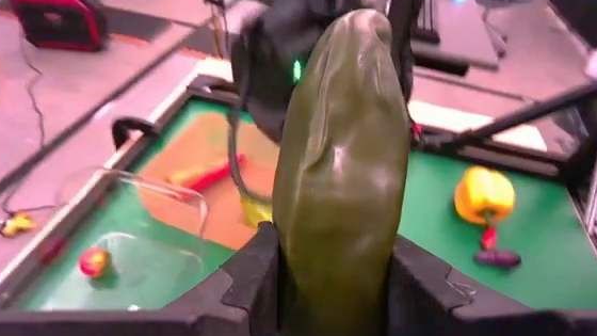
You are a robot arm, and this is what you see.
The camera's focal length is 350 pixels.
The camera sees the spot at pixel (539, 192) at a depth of 61.0 cm.
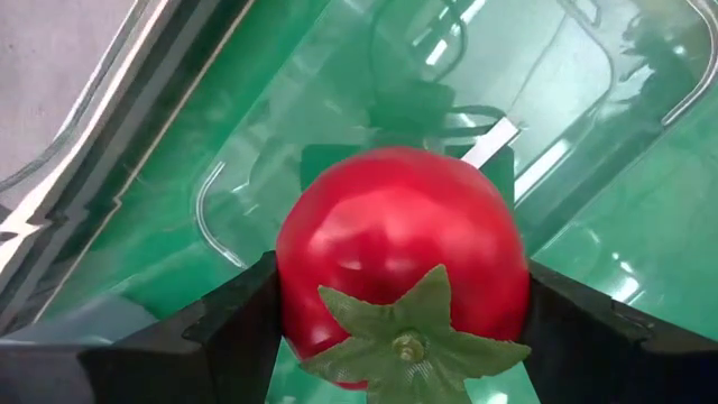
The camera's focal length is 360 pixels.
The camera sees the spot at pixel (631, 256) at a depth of 16.9 cm.
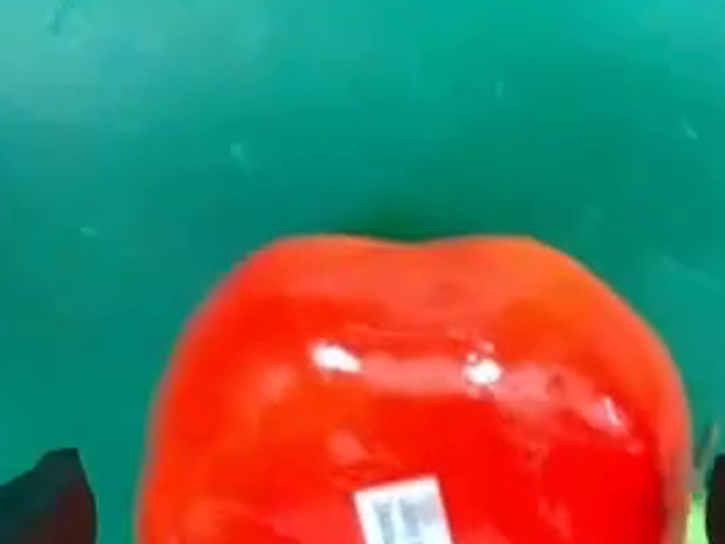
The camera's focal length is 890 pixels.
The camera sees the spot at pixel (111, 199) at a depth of 16.5 cm.
